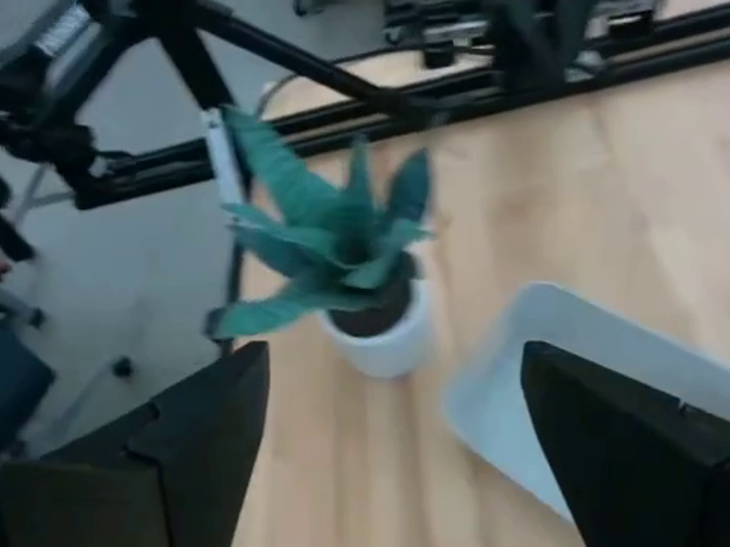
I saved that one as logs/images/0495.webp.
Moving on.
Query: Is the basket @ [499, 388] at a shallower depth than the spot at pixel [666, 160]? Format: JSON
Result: {"answer": true}
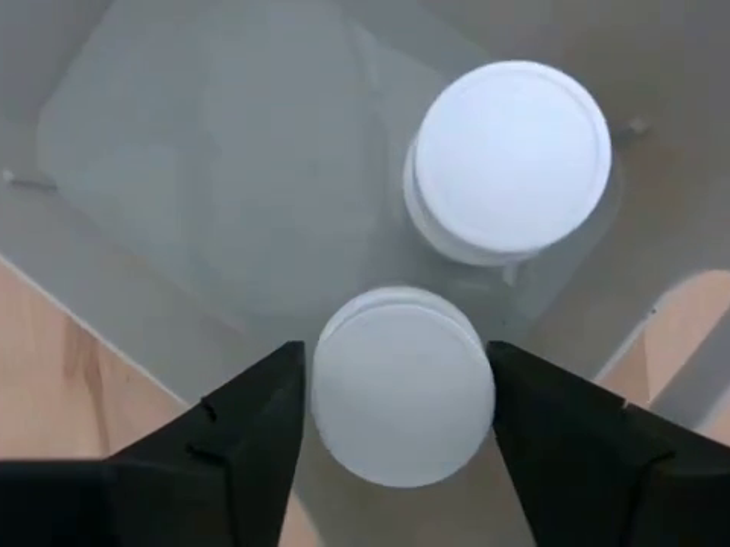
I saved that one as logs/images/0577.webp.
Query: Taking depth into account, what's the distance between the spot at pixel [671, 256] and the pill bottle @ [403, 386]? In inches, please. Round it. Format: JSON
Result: {"answer_in": 3}
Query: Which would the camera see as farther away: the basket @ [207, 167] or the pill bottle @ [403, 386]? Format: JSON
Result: {"answer": "basket"}
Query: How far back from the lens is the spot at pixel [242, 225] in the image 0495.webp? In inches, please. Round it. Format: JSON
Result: {"answer_in": 13}
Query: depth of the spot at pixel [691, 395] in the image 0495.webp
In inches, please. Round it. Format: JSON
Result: {"answer_in": 14}
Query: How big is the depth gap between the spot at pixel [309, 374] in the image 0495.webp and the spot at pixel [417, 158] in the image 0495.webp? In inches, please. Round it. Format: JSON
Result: {"answer_in": 6}
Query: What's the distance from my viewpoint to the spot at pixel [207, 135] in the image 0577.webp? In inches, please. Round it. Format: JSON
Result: {"answer_in": 7}
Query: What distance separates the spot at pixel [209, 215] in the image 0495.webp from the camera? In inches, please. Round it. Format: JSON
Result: {"answer_in": 72}
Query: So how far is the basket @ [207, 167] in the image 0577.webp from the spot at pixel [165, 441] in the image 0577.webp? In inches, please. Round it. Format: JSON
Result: {"answer_in": 5}
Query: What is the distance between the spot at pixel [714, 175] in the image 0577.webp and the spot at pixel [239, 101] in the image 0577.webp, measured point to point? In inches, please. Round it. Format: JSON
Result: {"answer_in": 6}
